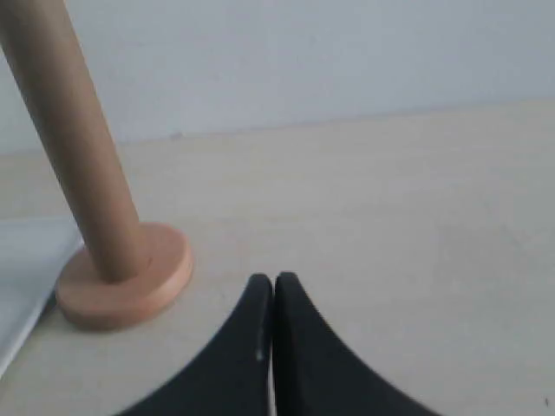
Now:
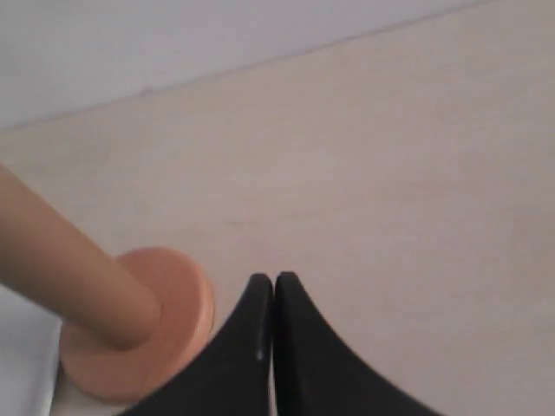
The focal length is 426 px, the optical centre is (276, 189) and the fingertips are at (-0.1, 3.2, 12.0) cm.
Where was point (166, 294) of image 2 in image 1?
[156, 252]
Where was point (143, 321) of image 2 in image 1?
[134, 261]
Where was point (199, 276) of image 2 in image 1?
[186, 244]
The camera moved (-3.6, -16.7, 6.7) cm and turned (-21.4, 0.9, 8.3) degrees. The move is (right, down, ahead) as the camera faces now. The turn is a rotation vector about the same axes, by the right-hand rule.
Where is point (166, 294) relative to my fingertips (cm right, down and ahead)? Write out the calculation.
In image 1: (156, 252)
Lens distortion: small
Without the rotation = (156, 252) rotated by (21.4, -0.9, -8.3) degrees = (147, 109)
Parallax in y = 109 - 294 = -185 px
Pixels from centre = 109 - 189 = -80 px
Depth = (focal length · move down - pixels from centre · move ahead) / parallax = (426 · (-16.7) - (-80) · 6.7) / (-185) = (-7114.2 - (-536)) / (-185) = -6578.2 / (-185) = 35.6 cm
Right of the camera = (x - centre x) · depth / focal length = (166 - 276) · 35.6 / 426 = -9.2 cm
Down from the camera = (y - centre y) · depth / focal length = (294 - 189) · 35.6 / 426 = 8.8 cm
Offset = (right, down, depth) - fingertips = (-9.2, 8.8, 35.6) - (-0.1, 3.2, 12.0) = (-9.1, 5.6, 23.6) cm
Between the fingers? no
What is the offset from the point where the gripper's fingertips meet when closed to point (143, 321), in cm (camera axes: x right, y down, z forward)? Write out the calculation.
In image 1: (134, 261)
Lens distortion: small
Without the rotation = (134, 261) rotated by (21.4, -0.9, -8.3) degrees = (127, 121)
Parallax in y = 121 - 321 = -200 px
Pixels from centre = 121 - 189 = -68 px
Depth = (focal length · move down - pixels from centre · move ahead) / parallax = (426 · (-16.7) - (-68) · 6.7) / (-200) = (-7114.2 - (-455.6)) / (-200) = -6658.6 / (-200) = 33.3 cm
Right of the camera ≈ -10.2 cm
Down from the camera ≈ 10.2 cm
Offset = (right, down, depth) - fingertips = (-10.2, 10.2, 33.3) - (-0.1, 3.2, 12.0) = (-10.1, 7.0, 21.3) cm
Between the fingers? no
